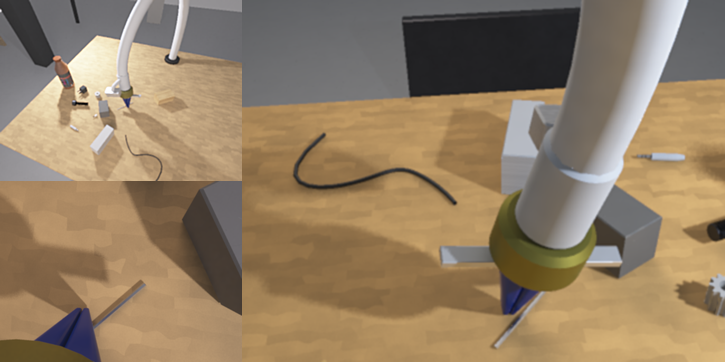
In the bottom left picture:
Which one's further back, the spot at pixel column 7, row 325 or the spot at pixel column 133, row 228? -> the spot at pixel column 7, row 325
Report the depth value at the spot at pixel column 148, row 308. -> ~116 millimetres
How do the spot at pixel column 163, row 222 and the spot at pixel column 15, row 273 compare, which is closer to the camera? -> the spot at pixel column 163, row 222
How far is the spot at pixel column 57, row 247 from me, looking through this camera? -> ~128 millimetres
What's the range from the camera to the spot at pixel column 68, row 182? -> ~126 millimetres
